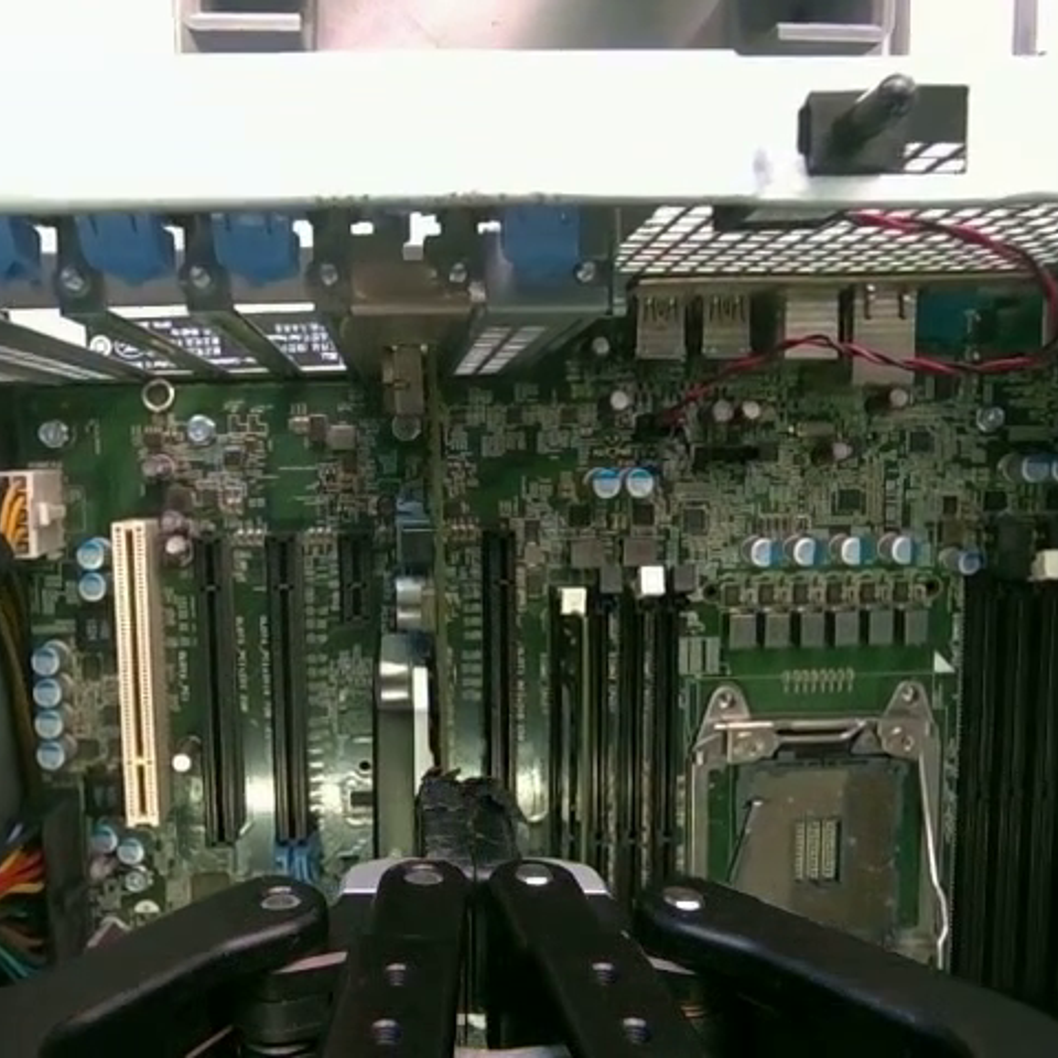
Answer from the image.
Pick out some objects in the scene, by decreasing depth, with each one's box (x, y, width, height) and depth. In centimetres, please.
- black memory slot: [952, 577, 49, 404], 26.1 cm
- black memory slot: [608, 591, 42, 315], 25.5 cm
- black memory slot: [577, 595, 36, 282], 25.5 cm
- black memory slot: [547, 595, 39, 265], 25.2 cm
- black memory slot: [194, 540, 53, 304], 25.2 cm
- black memory slot: [646, 597, 37, 287], 25.0 cm
- black memory slot: [481, 531, 37, 258], 24.9 cm
- black memory slot: [337, 531, 38, 93], 24.7 cm
- black memory slot: [264, 533, 49, 309], 24.6 cm
- beige PCI slot: [110, 520, 60, 307], 23.7 cm
- blue plastic clip: [212, 214, 90, 73], 12.7 cm
- blue plastic clip: [500, 205, 82, 79], 12.7 cm
- blue plastic clip: [75, 214, 99, 70], 12.5 cm

